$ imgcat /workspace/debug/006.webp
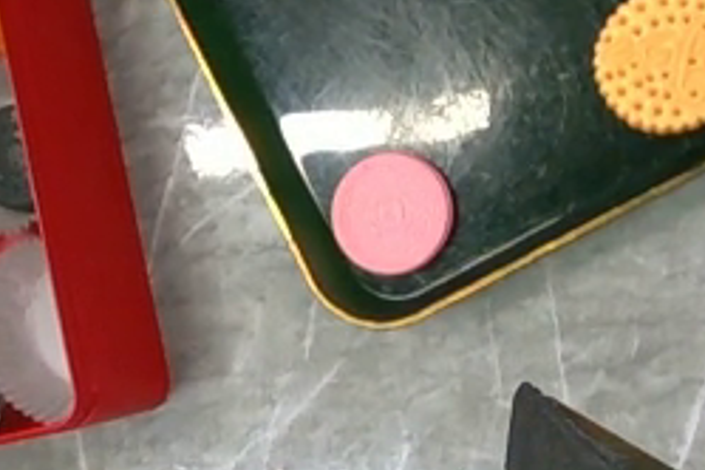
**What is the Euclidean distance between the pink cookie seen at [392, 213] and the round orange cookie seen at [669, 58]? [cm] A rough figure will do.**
11

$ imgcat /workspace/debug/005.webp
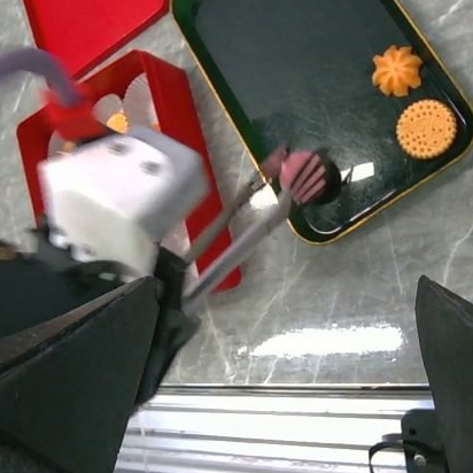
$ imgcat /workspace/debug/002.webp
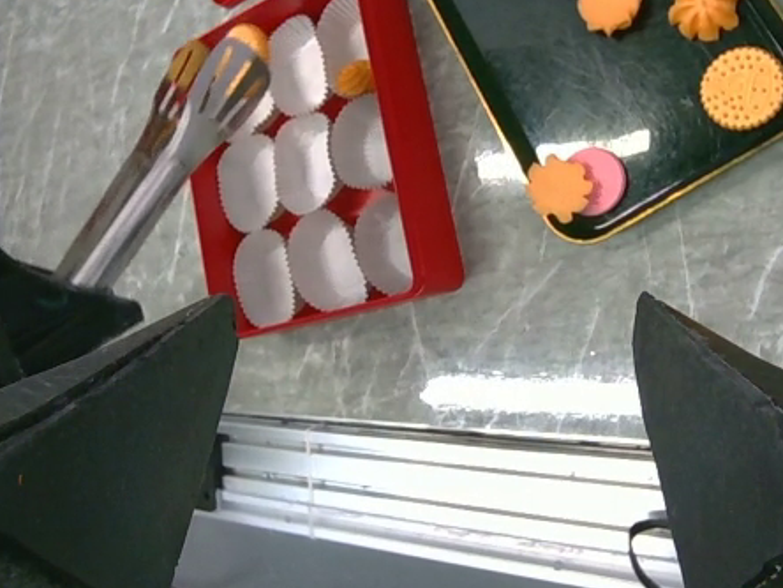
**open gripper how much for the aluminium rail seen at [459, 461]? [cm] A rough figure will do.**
10

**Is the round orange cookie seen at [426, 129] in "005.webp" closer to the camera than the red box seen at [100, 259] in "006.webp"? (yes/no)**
yes

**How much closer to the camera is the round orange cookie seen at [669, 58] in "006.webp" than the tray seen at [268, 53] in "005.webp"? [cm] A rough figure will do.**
8

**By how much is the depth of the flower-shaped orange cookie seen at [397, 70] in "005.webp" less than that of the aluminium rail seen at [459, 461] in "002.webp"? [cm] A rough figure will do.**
13

